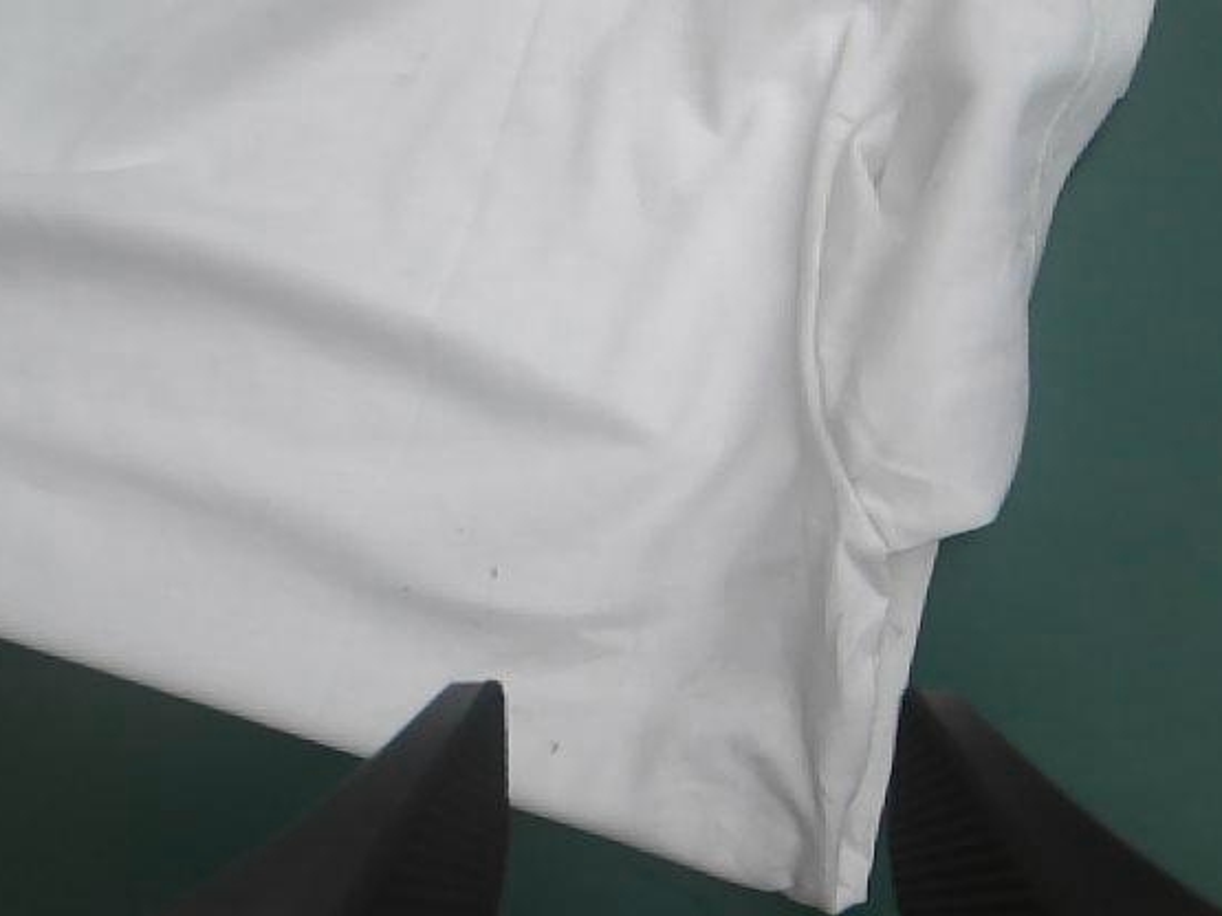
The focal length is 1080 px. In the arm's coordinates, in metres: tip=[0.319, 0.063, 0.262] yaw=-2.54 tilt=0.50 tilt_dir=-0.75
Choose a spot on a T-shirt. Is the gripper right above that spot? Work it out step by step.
T-shirt: at (560, 351)
Spot straight below the gripper: (765, 679)
Offset right in the image ≈ -0.060 m
Offset up in the image ≈ 0.091 m
Image right, in the arm's axes = (cos(yaw), sin(yaw)) = (cos(-2.54), sin(-2.54)) = (-0.824, -0.566)
Image up, in the arm's axes = (-sin(yaw), cos(yaw)) = (0.566, -0.824)
Move = offset right × image right + offset up × image up = -0.060 × (-0.824, -0.566) + 0.091 × (0.566, -0.824) = (0.101, -0.041) m
New position = tip + move = (0.319, 0.063) + (0.101, -0.041) = (0.420, 0.022) m
Length of the move = √(0.101² + (-0.041)²) = 0.109 m
Lined up (within 0.02 m)? 0.109 ≥ 0.02, so no
